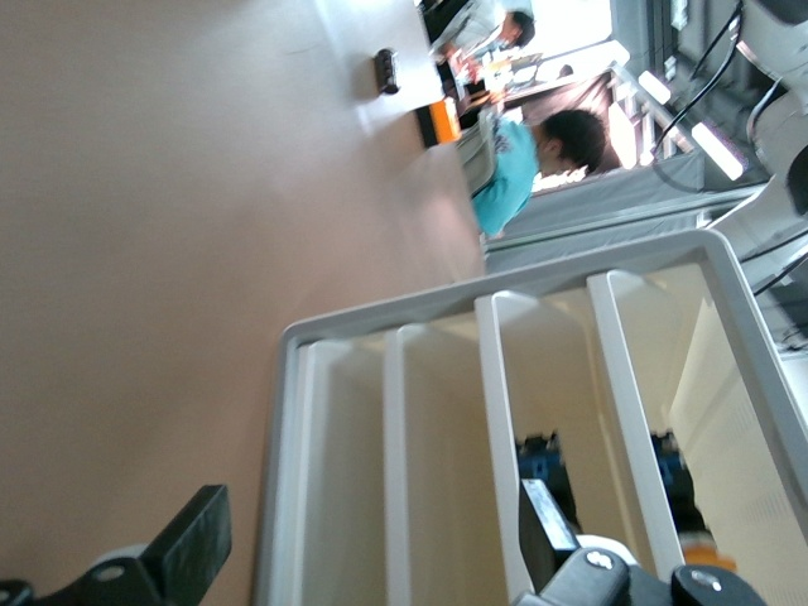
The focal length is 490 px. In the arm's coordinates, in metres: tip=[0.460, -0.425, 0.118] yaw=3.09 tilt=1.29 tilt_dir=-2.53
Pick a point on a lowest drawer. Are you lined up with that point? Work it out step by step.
Lowest drawer: pixel (347, 480)
Going straight down, the gripper lands at: (97, 517)
Offset right in the image ≈ 0.179 m
Offset up in the image ≈ 0.048 m
Image right, in the arm's axes = (cos(yaw), sin(yaw)) = (cos(3.09), sin(3.09)) = (-0.999, 0.052)
Image up, in the arm's axes = (-sin(yaw), cos(yaw)) = (-0.052, -0.999)
Move = offset right · image right + offset up · image up = 0.179 · (-0.999, 0.052) + 0.048 · (-0.052, -0.999) = (-0.181, -0.039) m
New position = tip + move = (0.460, -0.425) + (-0.181, -0.039) = (0.279, -0.464) m
Length of the move = √((-0.181)² + (-0.039)²) = 0.185 m
Lined up (within 0.02 m)? 0.185 ≥ 0.02, so no
